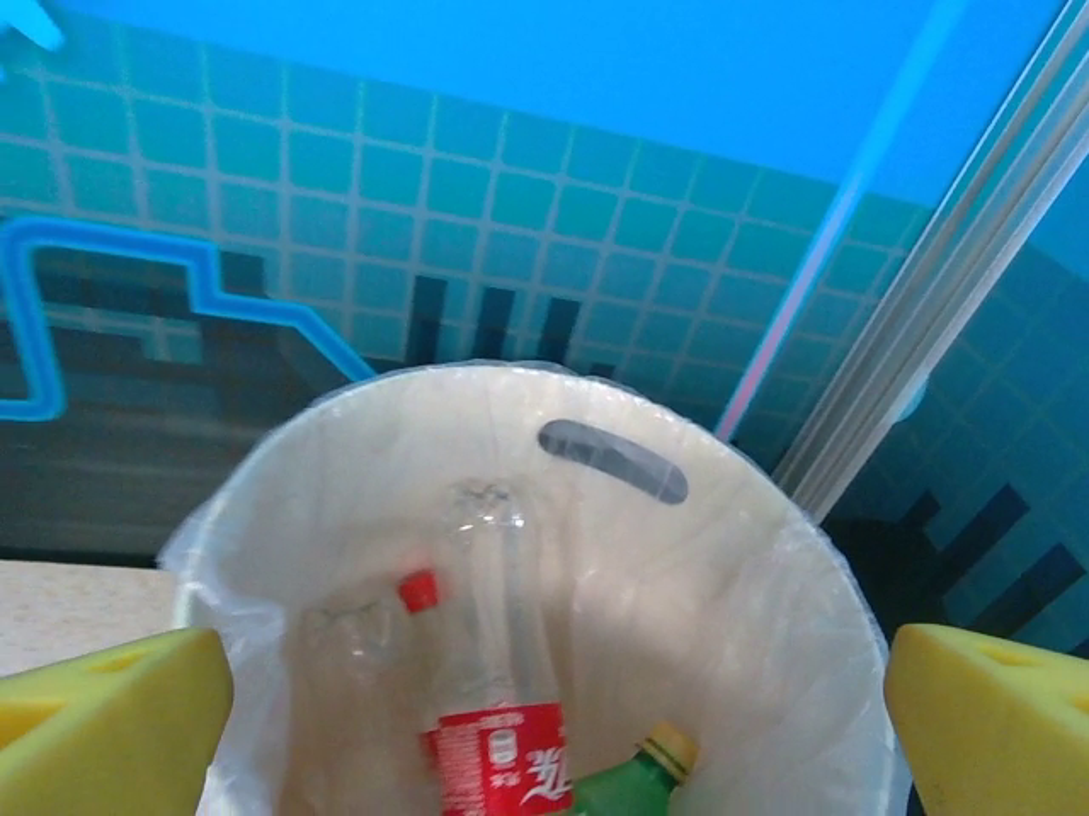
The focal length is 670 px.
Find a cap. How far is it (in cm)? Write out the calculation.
Position in the image: (674, 748)
Endpoints: (651, 730), (692, 767)
Apparent span = √((692 − 651)² + (767 − 730)²) = 55 px
Physical span ≈ 2.8 cm
Distance = focal length × physical span / apparent span = 670 × 2.8 / 55 = 34.1 cm
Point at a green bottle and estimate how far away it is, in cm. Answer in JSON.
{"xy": [637, 786], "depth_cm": 35.5}
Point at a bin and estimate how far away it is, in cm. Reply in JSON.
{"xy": [705, 611], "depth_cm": 36.6}
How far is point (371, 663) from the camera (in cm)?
36.2
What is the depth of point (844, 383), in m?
0.473
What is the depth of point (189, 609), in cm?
20.8
